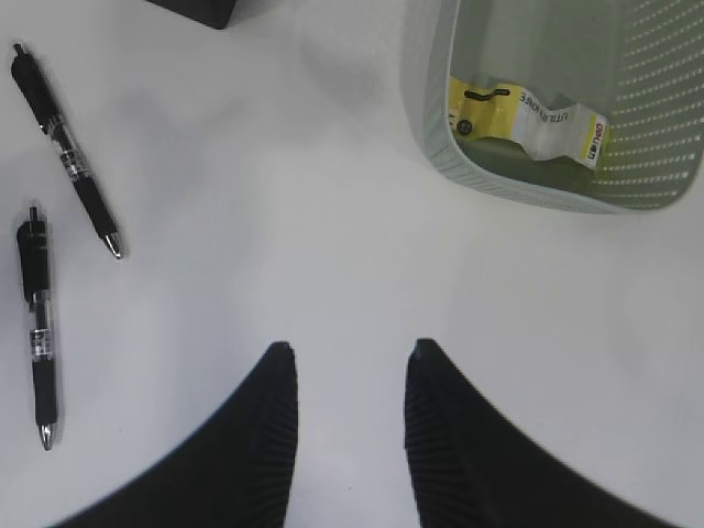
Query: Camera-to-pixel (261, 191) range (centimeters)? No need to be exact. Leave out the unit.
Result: 36
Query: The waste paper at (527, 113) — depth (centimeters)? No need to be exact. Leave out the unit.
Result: 36
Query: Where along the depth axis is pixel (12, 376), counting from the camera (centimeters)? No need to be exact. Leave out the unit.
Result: 33
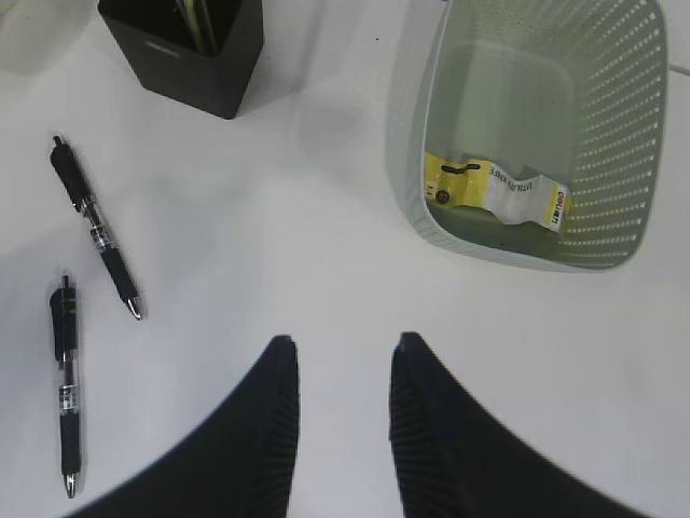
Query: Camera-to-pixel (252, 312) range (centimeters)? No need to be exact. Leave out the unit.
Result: 39
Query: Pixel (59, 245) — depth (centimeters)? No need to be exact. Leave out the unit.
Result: 38
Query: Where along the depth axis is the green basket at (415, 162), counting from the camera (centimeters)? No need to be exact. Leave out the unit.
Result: 35
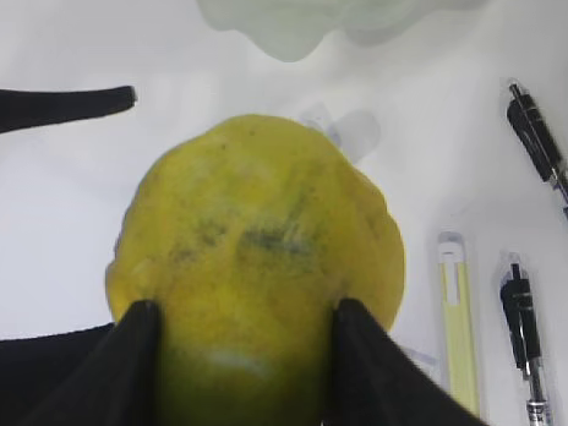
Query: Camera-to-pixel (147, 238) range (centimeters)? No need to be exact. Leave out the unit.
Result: 12
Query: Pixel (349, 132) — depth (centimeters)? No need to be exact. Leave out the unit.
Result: 42
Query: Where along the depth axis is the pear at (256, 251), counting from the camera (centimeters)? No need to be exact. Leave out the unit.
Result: 11
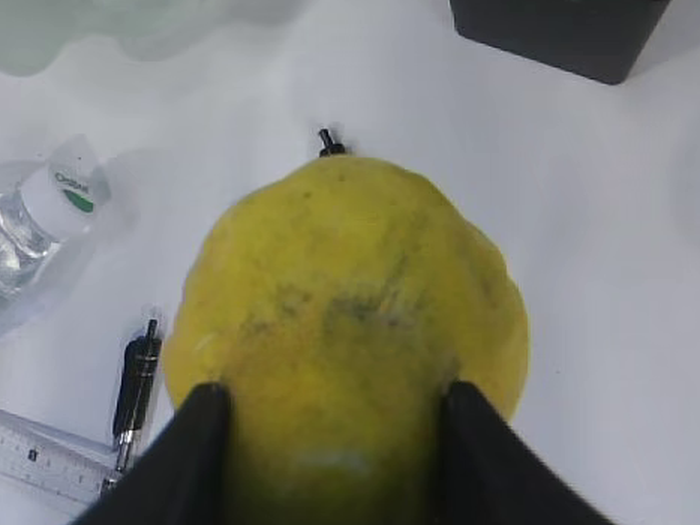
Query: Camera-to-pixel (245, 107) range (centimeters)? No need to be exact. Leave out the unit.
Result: 35
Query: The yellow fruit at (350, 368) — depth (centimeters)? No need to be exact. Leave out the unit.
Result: 11
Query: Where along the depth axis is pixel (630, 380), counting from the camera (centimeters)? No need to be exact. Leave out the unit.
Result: 30
